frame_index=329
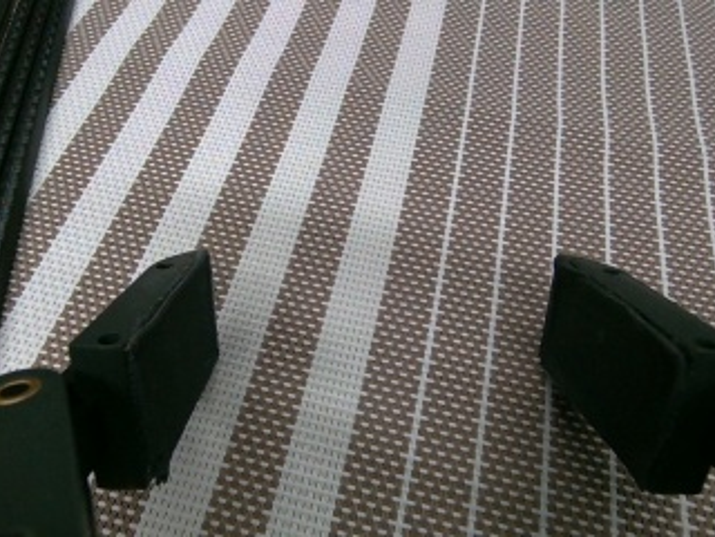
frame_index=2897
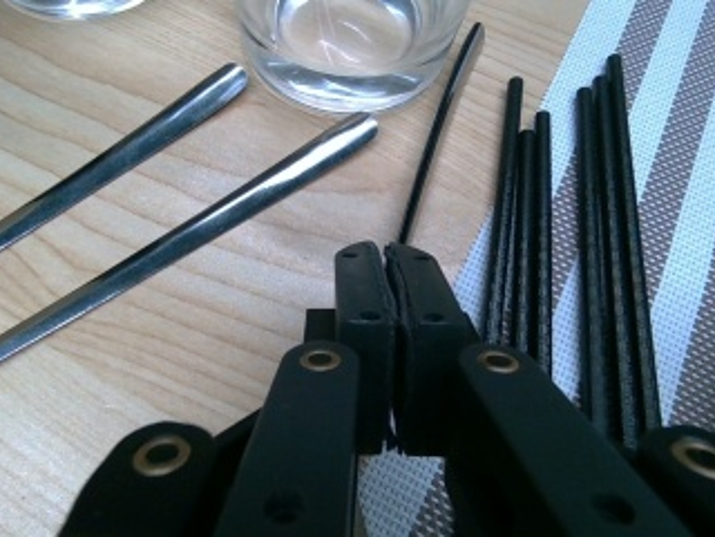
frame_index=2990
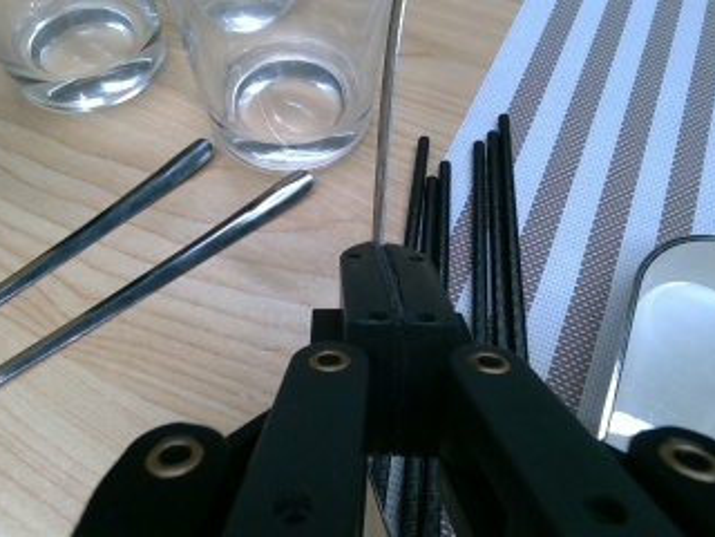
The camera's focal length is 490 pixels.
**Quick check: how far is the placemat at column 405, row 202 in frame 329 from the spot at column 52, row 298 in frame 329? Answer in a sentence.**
They're about 3.4 inches apart.

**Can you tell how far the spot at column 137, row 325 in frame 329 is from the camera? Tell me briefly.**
Roughly 2.6 inches from the viewpoint.

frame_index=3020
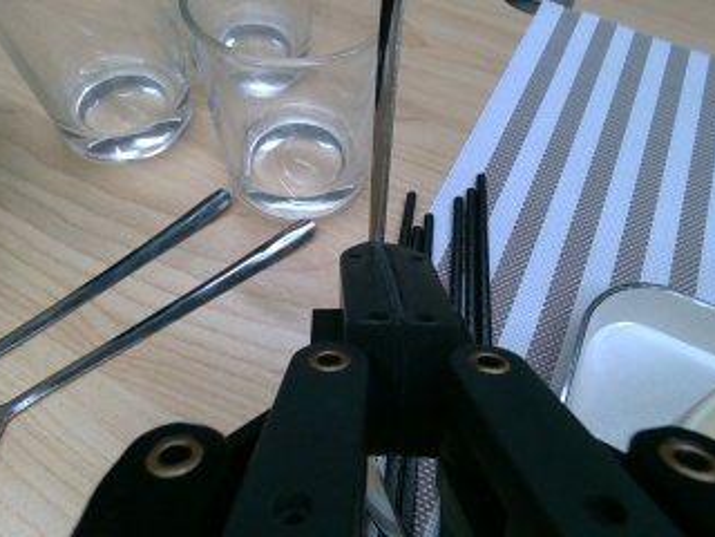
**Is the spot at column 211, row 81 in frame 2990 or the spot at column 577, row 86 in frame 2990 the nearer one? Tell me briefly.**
the spot at column 211, row 81 in frame 2990

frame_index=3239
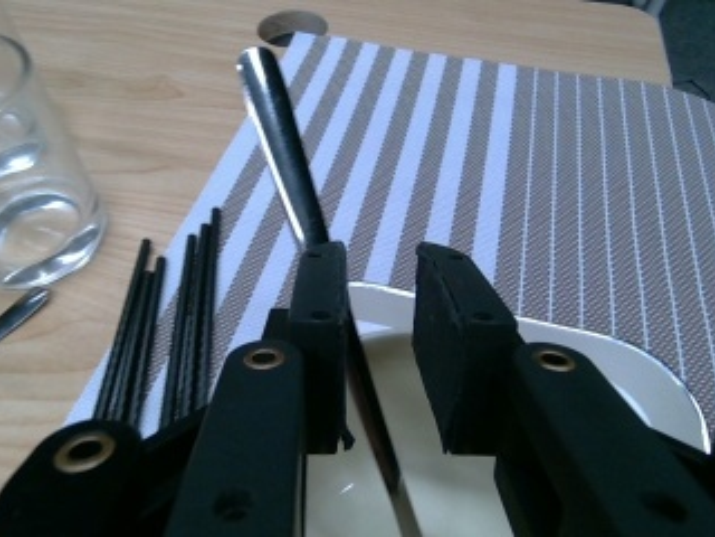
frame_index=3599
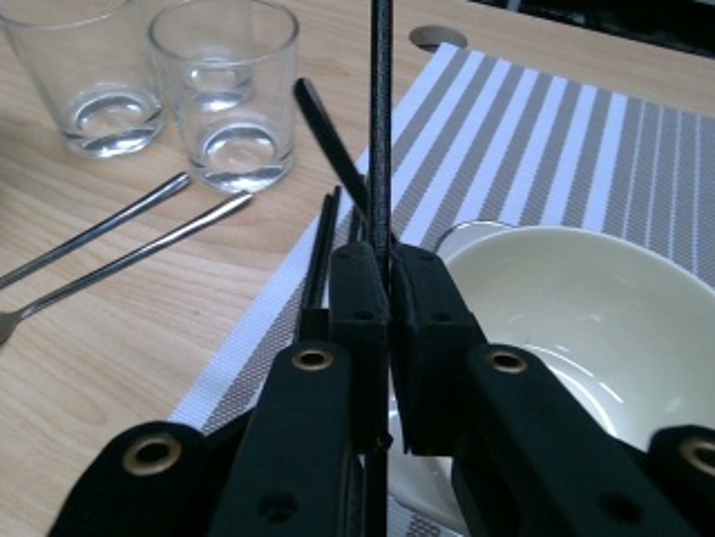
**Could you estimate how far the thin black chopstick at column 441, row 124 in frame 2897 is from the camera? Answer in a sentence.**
That's 5.7 inches.

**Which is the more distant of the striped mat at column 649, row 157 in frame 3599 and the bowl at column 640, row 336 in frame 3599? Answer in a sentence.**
The more distant is the striped mat.

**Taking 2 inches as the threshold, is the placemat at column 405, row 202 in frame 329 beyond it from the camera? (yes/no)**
yes

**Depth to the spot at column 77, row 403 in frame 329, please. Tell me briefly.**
2.5 inches from the camera.

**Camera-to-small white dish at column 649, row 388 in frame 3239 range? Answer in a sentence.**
The depth is 7.2 inches.

